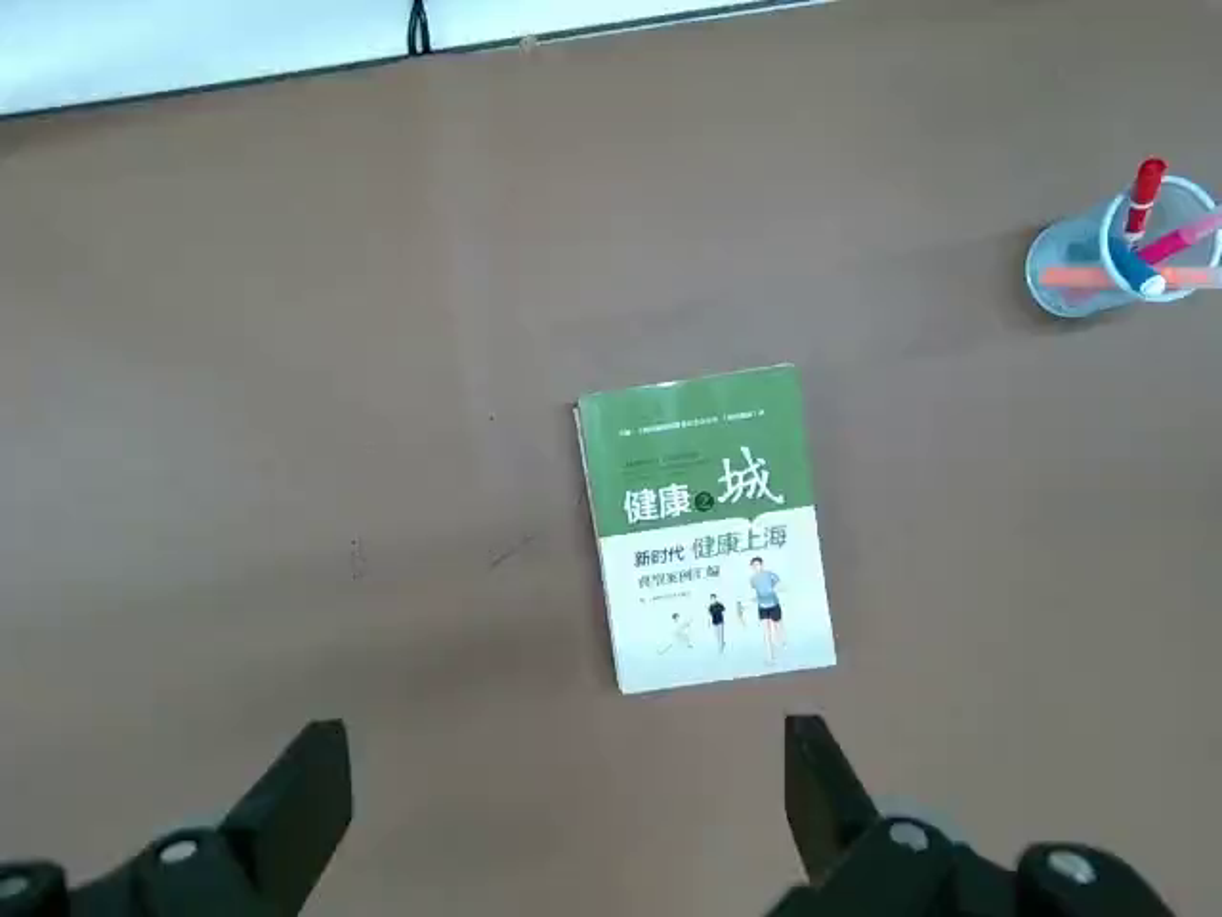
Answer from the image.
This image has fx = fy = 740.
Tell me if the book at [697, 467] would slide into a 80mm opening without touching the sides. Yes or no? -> No
